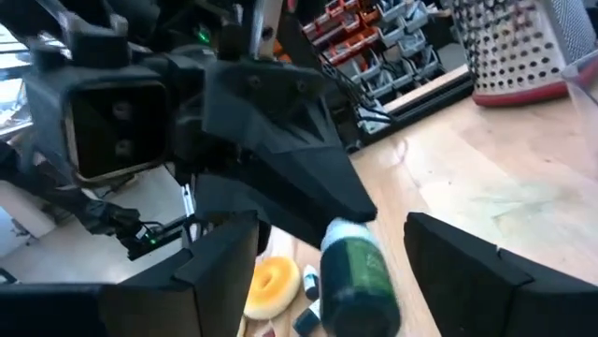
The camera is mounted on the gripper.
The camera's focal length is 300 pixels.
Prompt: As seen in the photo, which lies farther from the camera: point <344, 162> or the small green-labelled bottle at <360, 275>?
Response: Point <344, 162> is farther.

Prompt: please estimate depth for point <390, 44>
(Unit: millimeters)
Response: Roughly 1964 millimeters.

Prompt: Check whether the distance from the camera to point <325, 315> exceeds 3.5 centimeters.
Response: Yes

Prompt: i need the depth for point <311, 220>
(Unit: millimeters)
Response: It's about 117 millimeters away.

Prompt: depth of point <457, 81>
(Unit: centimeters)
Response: 58.3 centimeters.

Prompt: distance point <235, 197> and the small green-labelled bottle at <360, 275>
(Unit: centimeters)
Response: 7.9 centimeters or so.

